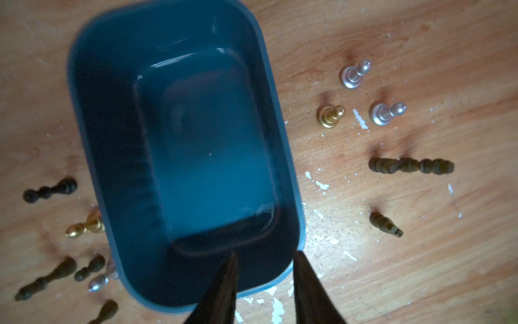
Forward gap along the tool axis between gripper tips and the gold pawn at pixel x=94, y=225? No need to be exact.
~4 inches.
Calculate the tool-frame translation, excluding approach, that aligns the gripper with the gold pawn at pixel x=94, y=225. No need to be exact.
8 inches left / 3 inches down.
